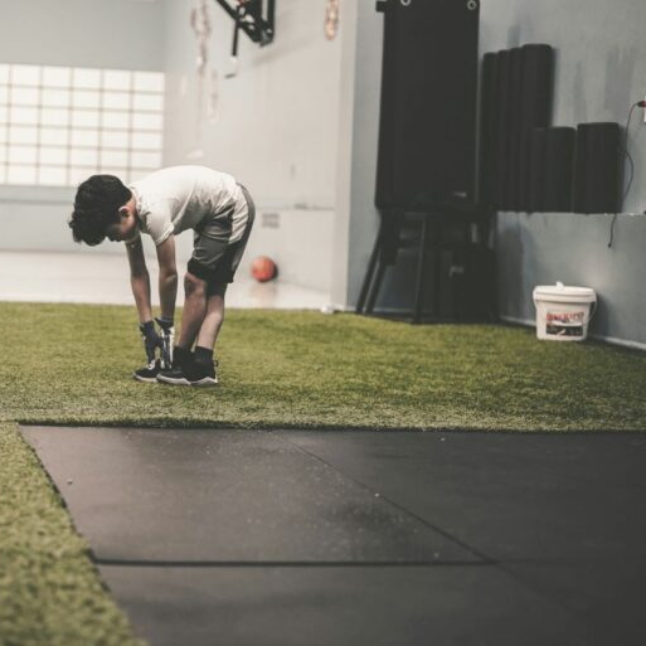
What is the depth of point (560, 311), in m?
5.188
